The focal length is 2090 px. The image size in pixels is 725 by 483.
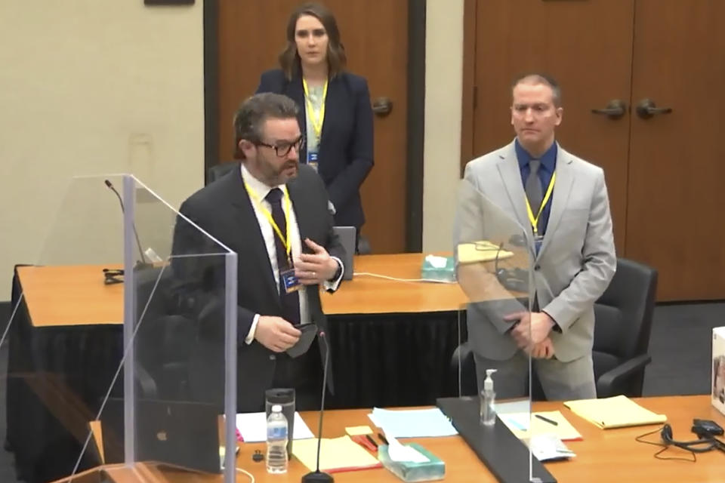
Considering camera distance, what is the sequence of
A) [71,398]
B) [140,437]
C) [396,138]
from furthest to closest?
[396,138]
[71,398]
[140,437]

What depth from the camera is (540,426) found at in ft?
18.1

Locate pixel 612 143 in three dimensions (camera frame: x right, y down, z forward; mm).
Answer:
(1442, -568, 12039)

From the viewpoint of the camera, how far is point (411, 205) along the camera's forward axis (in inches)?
466

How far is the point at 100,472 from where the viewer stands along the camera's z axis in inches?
181

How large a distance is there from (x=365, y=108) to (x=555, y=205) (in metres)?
2.85

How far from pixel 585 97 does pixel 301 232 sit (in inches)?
248

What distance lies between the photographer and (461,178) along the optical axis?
39.4 ft

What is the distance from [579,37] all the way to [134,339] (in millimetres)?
7673

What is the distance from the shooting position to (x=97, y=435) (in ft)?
16.3

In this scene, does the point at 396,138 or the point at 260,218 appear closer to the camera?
the point at 260,218

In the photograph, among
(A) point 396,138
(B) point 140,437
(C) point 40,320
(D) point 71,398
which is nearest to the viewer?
(B) point 140,437

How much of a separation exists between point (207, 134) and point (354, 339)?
3930 mm

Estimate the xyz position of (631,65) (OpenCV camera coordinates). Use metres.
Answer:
(1.53, -1.00, 11.89)

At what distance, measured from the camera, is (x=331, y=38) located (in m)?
8.63

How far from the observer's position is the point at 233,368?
346 centimetres

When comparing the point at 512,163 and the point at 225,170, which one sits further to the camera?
the point at 225,170

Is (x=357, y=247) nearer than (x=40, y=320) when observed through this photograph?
No

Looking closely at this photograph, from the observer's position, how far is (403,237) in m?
11.9

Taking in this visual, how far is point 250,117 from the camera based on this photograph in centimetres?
550

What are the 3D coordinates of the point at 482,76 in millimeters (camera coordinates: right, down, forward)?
(675, -925, 11716)

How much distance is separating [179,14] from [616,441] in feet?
20.0

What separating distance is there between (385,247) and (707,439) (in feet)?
21.9
